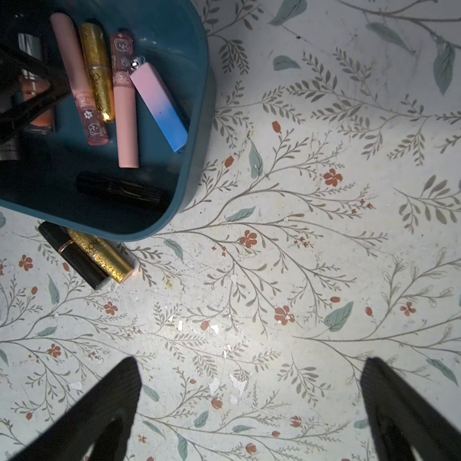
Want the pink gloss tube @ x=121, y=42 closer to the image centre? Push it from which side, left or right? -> left
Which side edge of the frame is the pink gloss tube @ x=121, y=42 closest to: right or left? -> left
